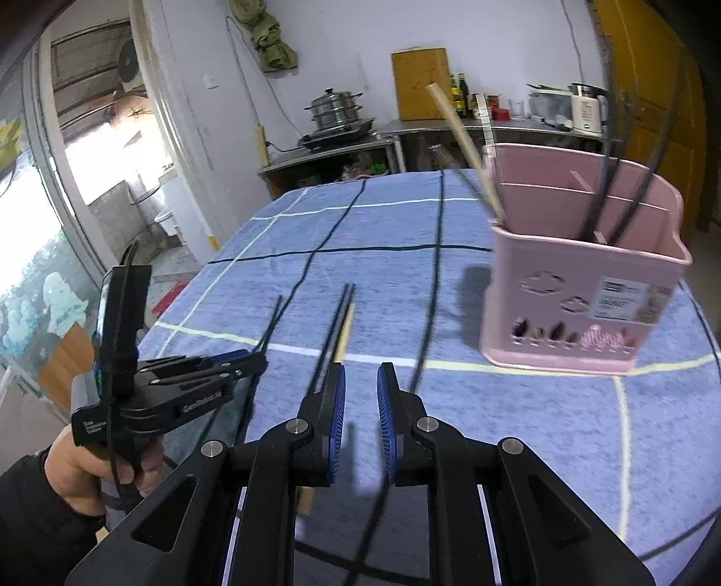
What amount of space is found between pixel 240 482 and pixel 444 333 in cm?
19.5

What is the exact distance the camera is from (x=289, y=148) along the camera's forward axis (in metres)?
1.48

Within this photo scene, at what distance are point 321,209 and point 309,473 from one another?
19.49 inches

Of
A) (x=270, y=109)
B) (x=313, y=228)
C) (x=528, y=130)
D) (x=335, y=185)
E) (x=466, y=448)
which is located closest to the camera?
(x=466, y=448)

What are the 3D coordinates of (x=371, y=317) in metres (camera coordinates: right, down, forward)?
(0.012, 0.013, 0.260)

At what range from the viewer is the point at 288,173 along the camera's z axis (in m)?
1.43

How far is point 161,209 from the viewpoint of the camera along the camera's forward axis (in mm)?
2631

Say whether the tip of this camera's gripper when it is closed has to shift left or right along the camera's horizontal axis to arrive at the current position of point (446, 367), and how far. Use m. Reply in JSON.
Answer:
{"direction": "right", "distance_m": 0.066}

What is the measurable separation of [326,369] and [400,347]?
0.212ft

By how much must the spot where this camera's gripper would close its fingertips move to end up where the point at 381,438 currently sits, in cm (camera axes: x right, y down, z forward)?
(1.5, 5.5, 4.2)

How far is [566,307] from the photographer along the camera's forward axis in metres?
0.14

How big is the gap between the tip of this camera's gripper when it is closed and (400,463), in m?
0.06

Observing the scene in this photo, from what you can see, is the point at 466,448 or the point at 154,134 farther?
the point at 154,134

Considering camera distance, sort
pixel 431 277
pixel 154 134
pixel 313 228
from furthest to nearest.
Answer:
pixel 154 134, pixel 313 228, pixel 431 277

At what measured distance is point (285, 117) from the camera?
4.555 feet

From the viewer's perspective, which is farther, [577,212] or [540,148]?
[540,148]

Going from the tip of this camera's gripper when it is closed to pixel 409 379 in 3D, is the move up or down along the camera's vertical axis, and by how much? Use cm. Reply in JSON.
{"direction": "down", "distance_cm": 2.1}

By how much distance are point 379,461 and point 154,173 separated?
3.41m

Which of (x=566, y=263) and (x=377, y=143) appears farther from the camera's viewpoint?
(x=377, y=143)

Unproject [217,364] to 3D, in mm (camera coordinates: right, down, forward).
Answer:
(-114, 50, 202)

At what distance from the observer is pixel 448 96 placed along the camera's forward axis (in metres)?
1.10

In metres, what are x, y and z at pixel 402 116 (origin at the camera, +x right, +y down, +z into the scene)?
(0.249, -1.049, 1.289)

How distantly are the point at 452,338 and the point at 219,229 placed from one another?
4.515ft

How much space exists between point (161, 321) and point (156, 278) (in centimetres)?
274.8

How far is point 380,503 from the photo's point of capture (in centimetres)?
13.7

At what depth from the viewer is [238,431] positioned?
19.8cm

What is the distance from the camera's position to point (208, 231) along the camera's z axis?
129.1 cm
